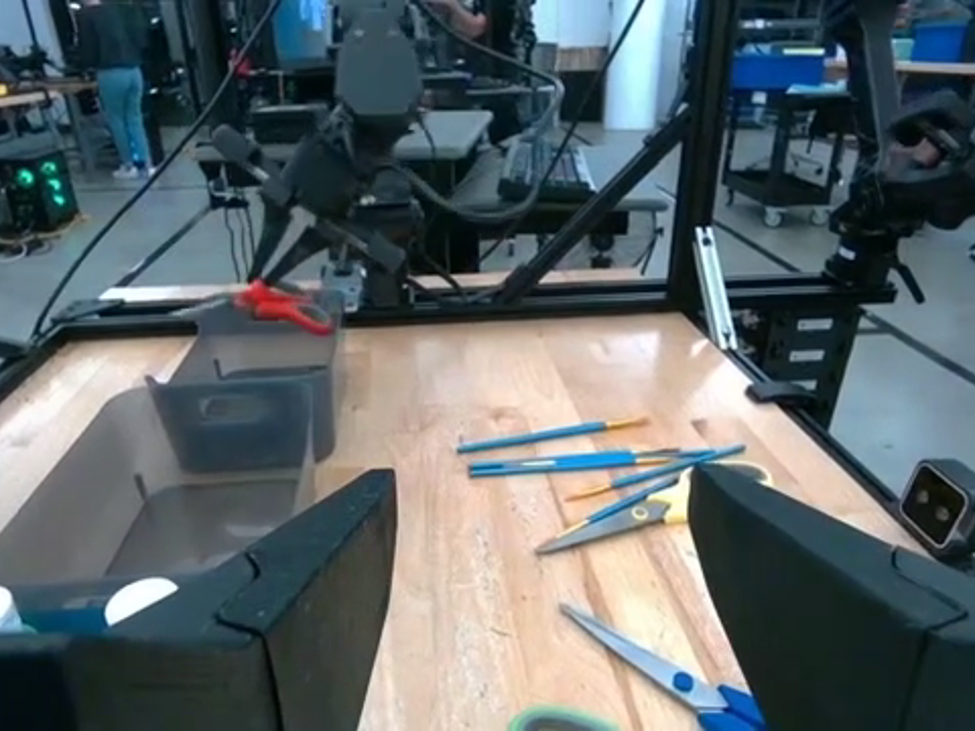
Compute the displacement from the fingertips to the blue scissors at column 732, row 701 in the end-effector frame. Give it in inches. Roughly is fine. Answer in a sentence.
I can touch the blue scissors at column 732, row 701 with my fingertips by moving 5 inches right, 8 inches down and 6 inches forward.
